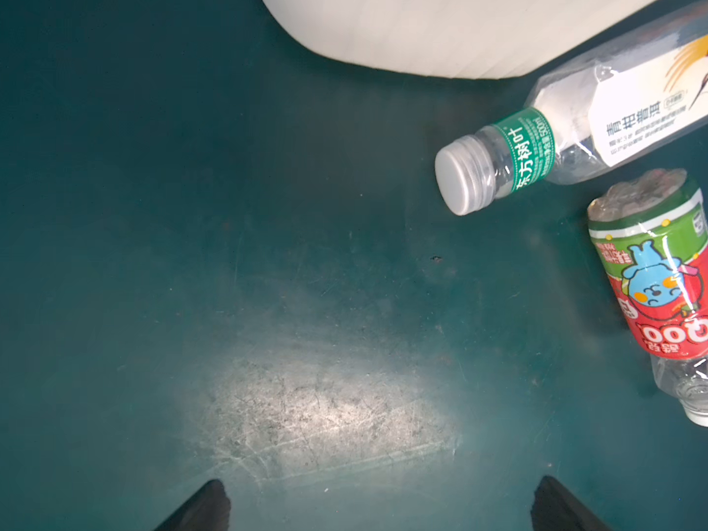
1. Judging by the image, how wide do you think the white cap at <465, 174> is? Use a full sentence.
The breadth of the white cap at <465, 174> is about 3.4 cm.
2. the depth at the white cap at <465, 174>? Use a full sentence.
From the viewpoint of this photo, the white cap at <465, 174> is 18.5 cm away.
